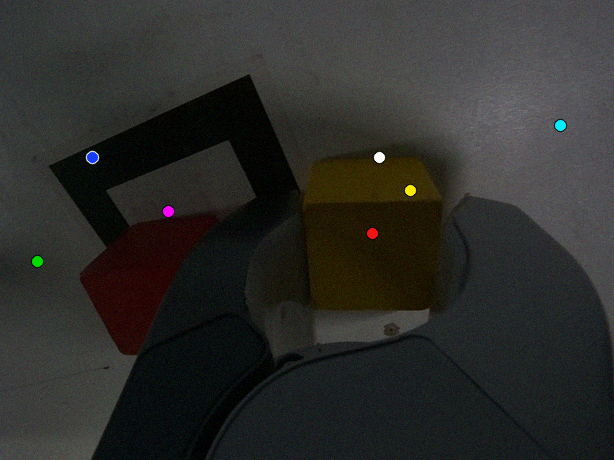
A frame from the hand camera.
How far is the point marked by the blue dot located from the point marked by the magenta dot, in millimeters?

37 millimetres.

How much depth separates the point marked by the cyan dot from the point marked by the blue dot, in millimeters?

26 millimetres.

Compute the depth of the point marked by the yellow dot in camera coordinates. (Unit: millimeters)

110 millimetres.

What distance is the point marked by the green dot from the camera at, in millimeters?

184 millimetres.

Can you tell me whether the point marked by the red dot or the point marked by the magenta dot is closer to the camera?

The point marked by the red dot.

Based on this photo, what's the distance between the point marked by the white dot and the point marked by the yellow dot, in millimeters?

35 millimetres.

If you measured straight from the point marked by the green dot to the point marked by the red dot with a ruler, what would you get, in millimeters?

171 millimetres.

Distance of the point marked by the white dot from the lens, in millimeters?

142 millimetres.

